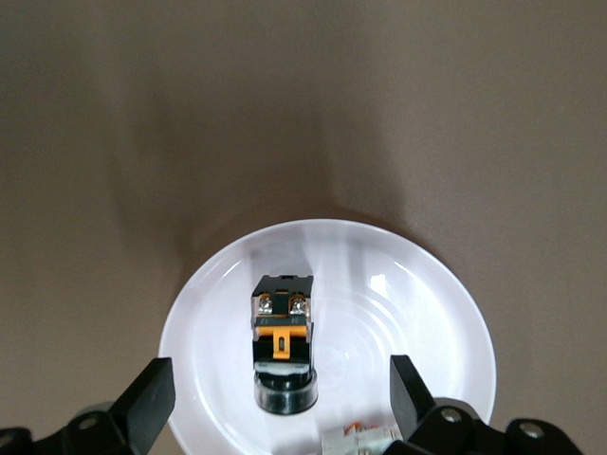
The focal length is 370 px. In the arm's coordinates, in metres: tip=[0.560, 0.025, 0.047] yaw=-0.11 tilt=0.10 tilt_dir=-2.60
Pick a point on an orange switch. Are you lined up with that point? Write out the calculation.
Orange switch: at (284, 344)
Spot straight below the gripper: (285, 345)
Offset right in the image ≈ -0.001 m
Offset up in the image ≈ 0.001 m
Image right, in the arm's axes = (cos(yaw), sin(yaw)) = (cos(-0.11), sin(-0.11)) = (0.994, -0.110)
Image up, in the arm's axes = (-sin(yaw), cos(yaw)) = (0.110, 0.994)
Move = offset right * image right + offset up * image up = -0.001 * (0.994, -0.110) + 0.001 * (0.110, 0.994) = (-0.001, 0.001) m
Target = tip + move = (0.560, 0.025) + (-0.001, 0.001) = (0.559, 0.026) m
Length of the move = sqrt((-0.001)^2 + 0.001^2) = 0.001 m
Lined up (within 0.02 m)? 0.001 < 0.02, so yes
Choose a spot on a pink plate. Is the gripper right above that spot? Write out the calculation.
Pink plate: at (407, 295)
Spot straight below the gripper: (285, 345)
Offset right in the image ≈ 0.064 m
Offset up in the image ≈ 0.016 m
Image right, in the arm's axes = (cos(yaw), sin(yaw)) = (cos(-0.11), sin(-0.11)) = (0.994, -0.110)
Image up, in the arm's axes = (-sin(yaw), cos(yaw)) = (0.110, 0.994)
Move = offset right * image right + offset up * image up = 0.064 * (0.994, -0.110) + 0.016 * (0.110, 0.994) = (0.065, 0.009) m
Target = tip + move = (0.560, 0.025) + (0.065, 0.009) = (0.625, 0.034) m
Length of the move = sqrt(0.065^2 + 0.009^2) = 0.066 m
Lined up (within 0.02 m)? 0.066 >= 0.02, so no
